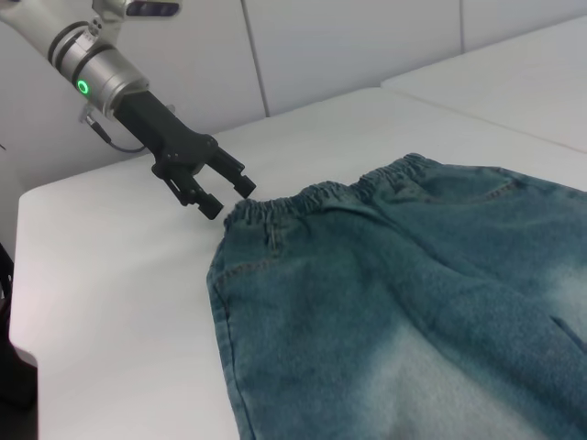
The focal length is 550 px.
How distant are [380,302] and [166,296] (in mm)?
195

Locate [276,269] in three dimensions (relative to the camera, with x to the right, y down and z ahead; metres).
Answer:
(-0.020, 0.043, 0.500)

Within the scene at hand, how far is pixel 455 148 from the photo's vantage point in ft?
2.173

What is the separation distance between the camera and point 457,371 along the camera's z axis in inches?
13.99

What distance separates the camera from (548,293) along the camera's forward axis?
15.92 inches

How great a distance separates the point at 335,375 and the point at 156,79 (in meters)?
0.598

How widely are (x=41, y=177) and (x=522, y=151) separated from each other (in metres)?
0.680

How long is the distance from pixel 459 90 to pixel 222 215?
1.441 ft

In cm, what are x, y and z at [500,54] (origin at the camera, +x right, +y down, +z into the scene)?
(34.6, -28.8, 96.5)

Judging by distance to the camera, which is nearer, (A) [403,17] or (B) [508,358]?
(B) [508,358]

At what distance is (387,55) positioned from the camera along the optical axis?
0.951m

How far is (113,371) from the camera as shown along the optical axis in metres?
0.426

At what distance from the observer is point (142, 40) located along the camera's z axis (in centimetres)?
79.8

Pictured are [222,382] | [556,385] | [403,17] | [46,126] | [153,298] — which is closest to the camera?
[556,385]

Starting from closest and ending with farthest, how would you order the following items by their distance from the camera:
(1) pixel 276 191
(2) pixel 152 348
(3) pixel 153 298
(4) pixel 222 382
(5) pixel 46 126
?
(4) pixel 222 382, (2) pixel 152 348, (3) pixel 153 298, (1) pixel 276 191, (5) pixel 46 126

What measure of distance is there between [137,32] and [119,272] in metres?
0.398

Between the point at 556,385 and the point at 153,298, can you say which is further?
the point at 153,298

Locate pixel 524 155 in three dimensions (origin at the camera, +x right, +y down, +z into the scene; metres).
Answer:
(0.245, -0.073, 0.611)

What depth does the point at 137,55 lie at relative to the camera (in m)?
0.803

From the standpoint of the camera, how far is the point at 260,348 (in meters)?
0.411

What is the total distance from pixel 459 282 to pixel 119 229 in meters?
0.398

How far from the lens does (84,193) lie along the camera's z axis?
2.523ft

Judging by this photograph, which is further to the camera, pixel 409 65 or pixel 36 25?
pixel 409 65
